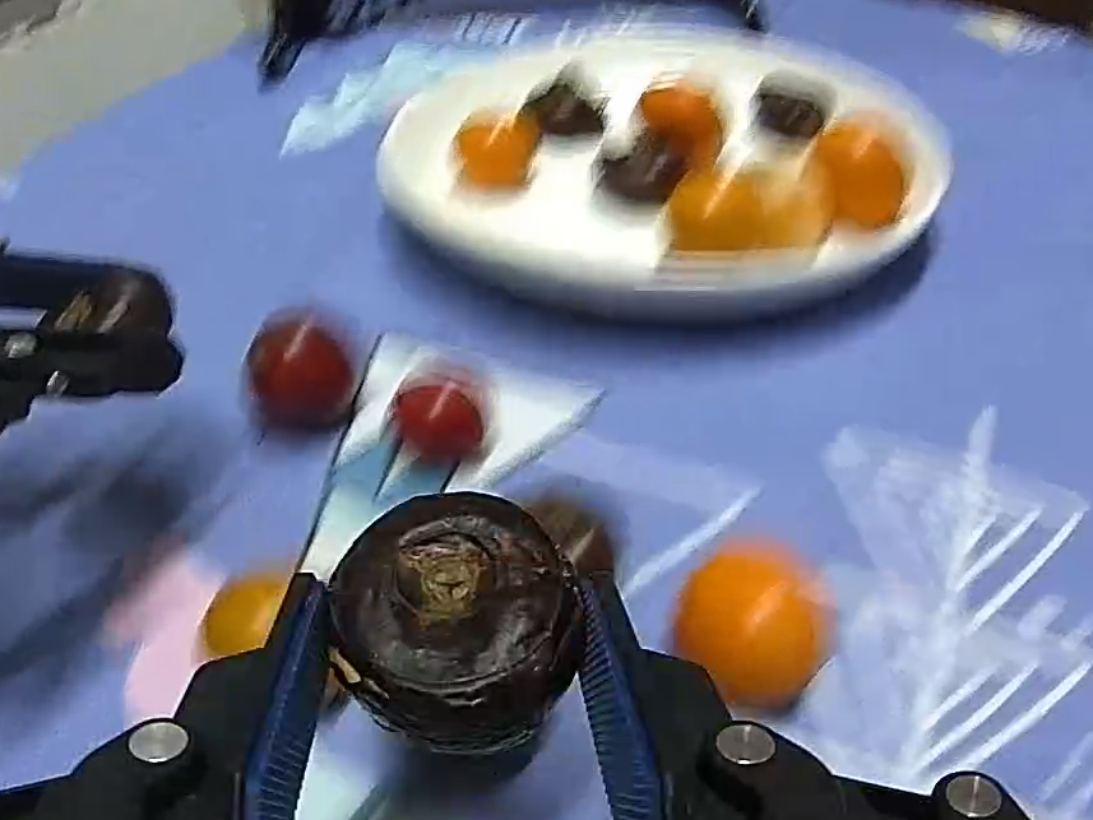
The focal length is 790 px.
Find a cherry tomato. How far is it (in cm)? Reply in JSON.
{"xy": [439, 417], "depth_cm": 23.3}
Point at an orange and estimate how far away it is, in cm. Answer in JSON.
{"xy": [751, 607], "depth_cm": 15.8}
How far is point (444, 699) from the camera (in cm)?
10.4
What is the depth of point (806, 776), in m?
0.068
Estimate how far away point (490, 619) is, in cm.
11.1
